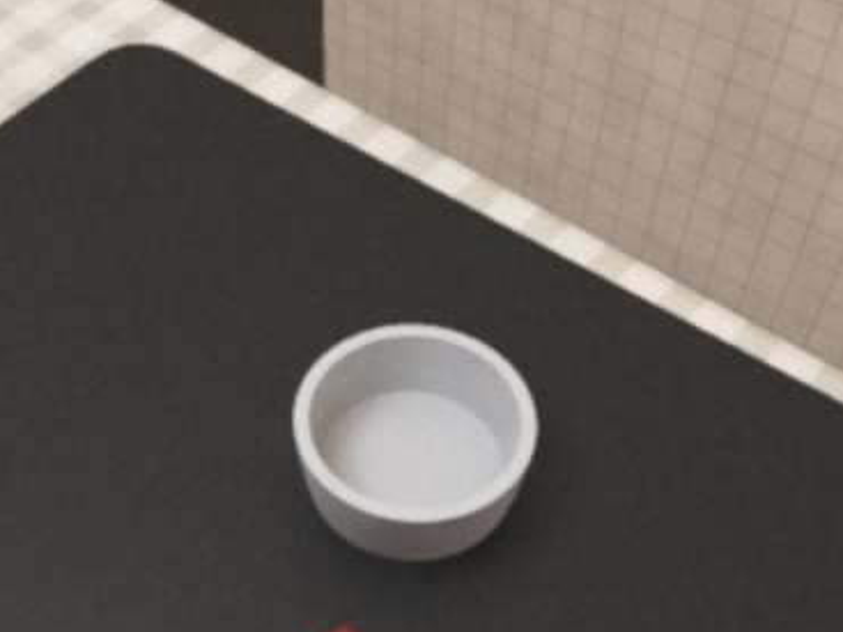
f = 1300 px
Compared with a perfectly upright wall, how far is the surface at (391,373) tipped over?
8 deg
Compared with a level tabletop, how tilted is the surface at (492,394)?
83 deg
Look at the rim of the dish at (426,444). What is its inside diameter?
4.7 centimetres
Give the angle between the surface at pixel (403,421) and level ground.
0 deg
